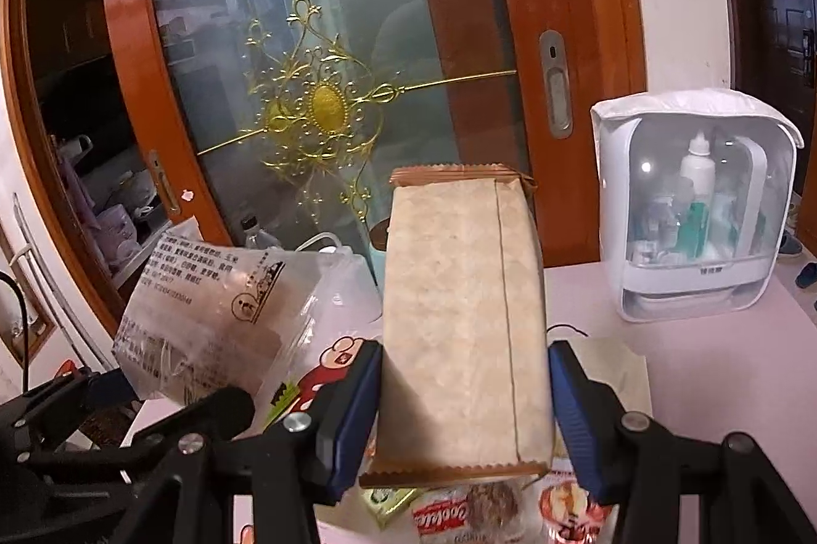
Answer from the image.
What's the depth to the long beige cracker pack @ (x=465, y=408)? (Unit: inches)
4.1 inches

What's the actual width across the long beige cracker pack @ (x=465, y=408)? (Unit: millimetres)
52 millimetres

